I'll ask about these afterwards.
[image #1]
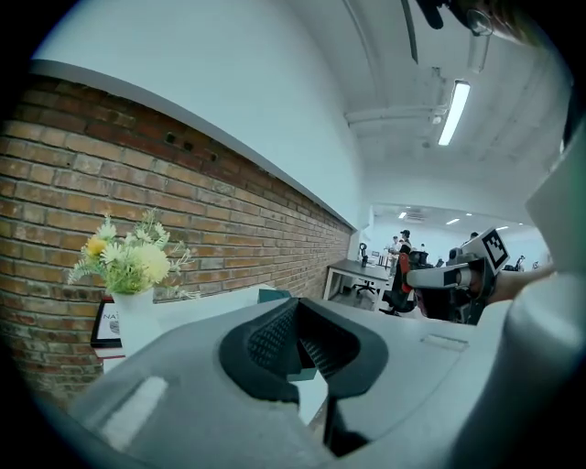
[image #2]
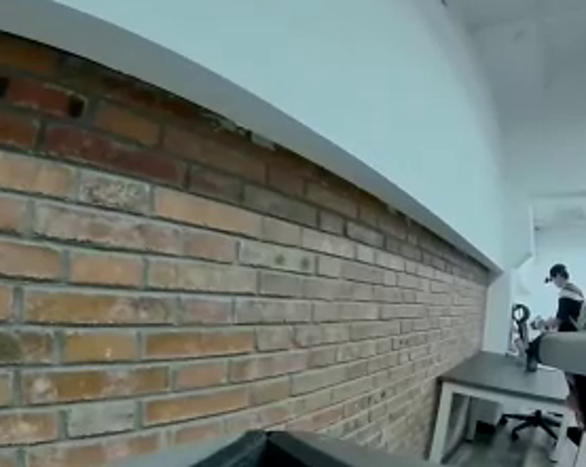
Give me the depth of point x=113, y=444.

38.6 cm.

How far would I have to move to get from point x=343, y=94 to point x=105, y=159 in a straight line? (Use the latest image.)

49.5 cm.

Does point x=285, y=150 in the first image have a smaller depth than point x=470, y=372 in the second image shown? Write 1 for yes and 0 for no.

1

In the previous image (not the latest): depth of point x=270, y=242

89.6 cm.

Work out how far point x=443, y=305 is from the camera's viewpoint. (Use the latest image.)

157.3 cm.

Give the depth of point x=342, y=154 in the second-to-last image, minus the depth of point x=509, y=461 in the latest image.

-32.1 cm.

